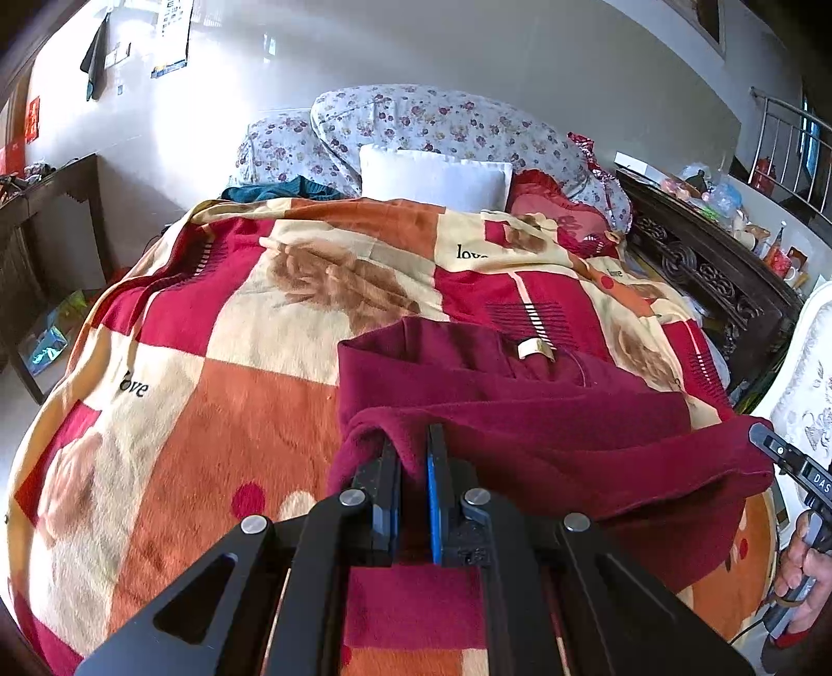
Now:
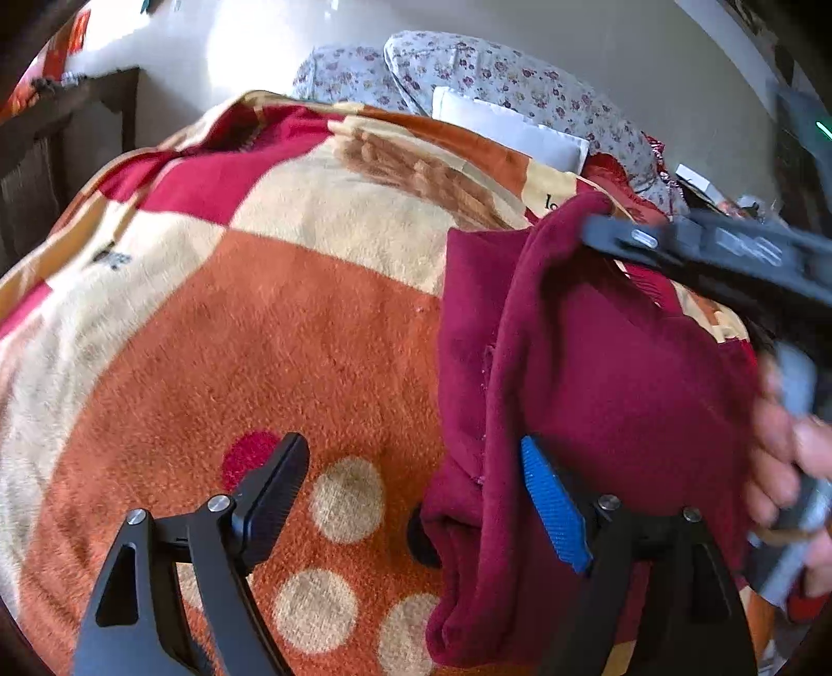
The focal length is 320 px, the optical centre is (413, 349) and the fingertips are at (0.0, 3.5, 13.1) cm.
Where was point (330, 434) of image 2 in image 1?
[286, 479]
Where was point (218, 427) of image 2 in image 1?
[226, 483]
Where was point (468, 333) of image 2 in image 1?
[351, 413]
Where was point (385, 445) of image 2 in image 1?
[316, 482]
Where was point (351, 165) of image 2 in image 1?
[279, 282]
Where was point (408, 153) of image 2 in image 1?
[322, 257]
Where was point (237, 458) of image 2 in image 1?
[239, 499]
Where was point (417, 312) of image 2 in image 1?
[327, 399]
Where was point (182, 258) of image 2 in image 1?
[182, 383]
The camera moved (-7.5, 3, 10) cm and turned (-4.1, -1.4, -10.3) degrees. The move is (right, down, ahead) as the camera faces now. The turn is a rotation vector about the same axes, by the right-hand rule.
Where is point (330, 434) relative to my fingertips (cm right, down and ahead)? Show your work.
Match in image 1: (286, 479)
Lens distortion: too large to triangulate
Depth: about 13.2 cm
Right of the camera: about -3.6 cm
Down from the camera: about 3.7 cm
Offset = (right, down, depth) - fingertips = (-3.6, 3.7, 13.2) - (0.0, 3.5, 13.1) = (-3.6, 0.2, 0.1) cm
Between the fingers? maybe
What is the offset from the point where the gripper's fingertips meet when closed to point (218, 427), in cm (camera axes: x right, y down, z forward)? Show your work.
Match in image 1: (226, 483)
Lens distortion: too large to triangulate
Depth: about 11.4 cm
Right of the camera: about -8.2 cm
Down from the camera: about 3.3 cm
Offset = (right, down, depth) - fingertips = (-8.2, 3.3, 11.4) - (0.0, 3.5, 13.1) = (-8.2, -0.2, -1.7) cm
Between the fingers? no
